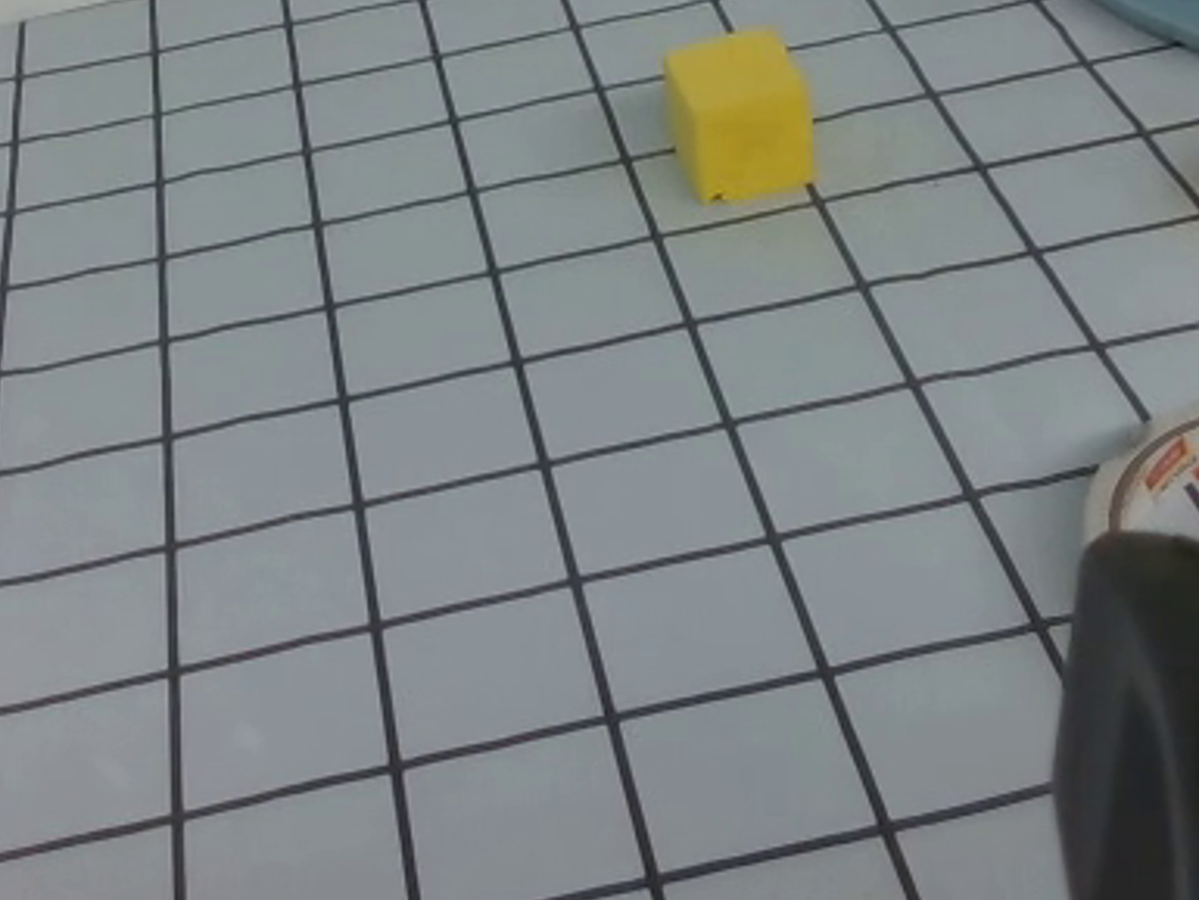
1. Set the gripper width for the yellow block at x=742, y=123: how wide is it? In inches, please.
About 1.6 in
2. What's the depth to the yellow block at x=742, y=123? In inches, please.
About 21.0 in
